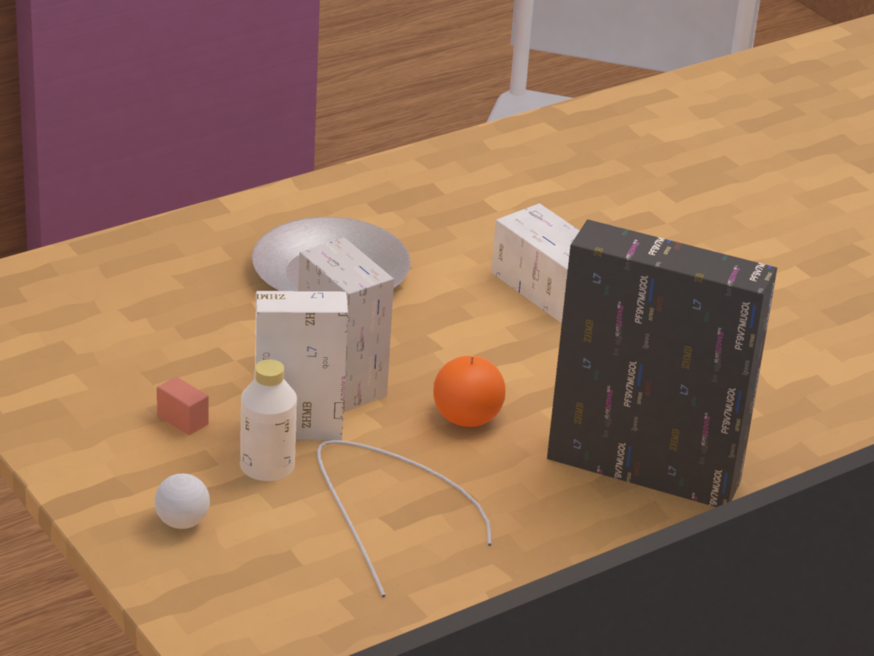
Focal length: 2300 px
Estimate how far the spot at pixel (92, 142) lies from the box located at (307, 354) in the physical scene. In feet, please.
6ft

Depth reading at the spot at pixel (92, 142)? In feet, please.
14ft

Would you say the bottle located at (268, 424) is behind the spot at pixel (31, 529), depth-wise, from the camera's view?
no

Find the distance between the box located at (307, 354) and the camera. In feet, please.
8ft

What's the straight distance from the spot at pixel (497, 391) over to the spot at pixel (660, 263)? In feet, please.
1ft

